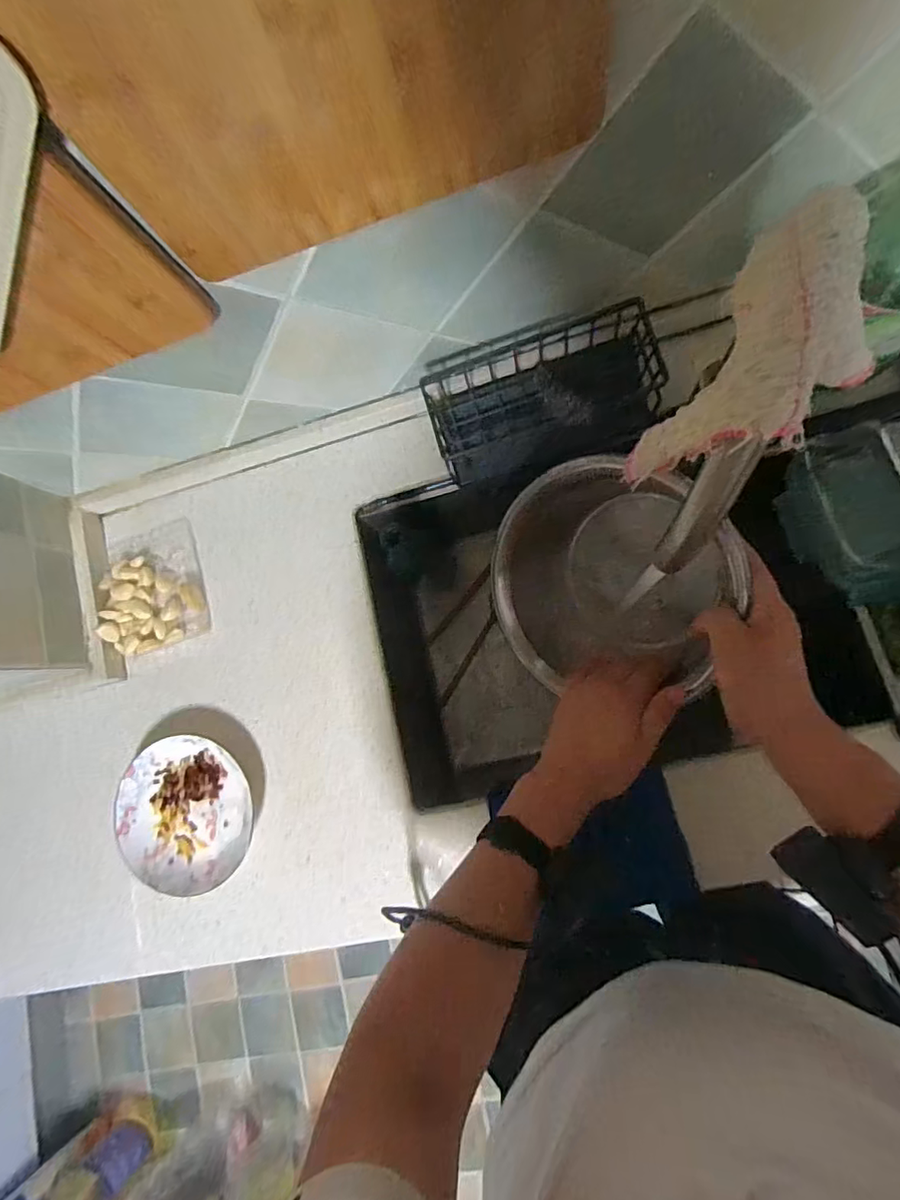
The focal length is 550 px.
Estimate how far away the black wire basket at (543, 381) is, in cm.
58.9
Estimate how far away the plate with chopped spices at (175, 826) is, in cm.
63.9
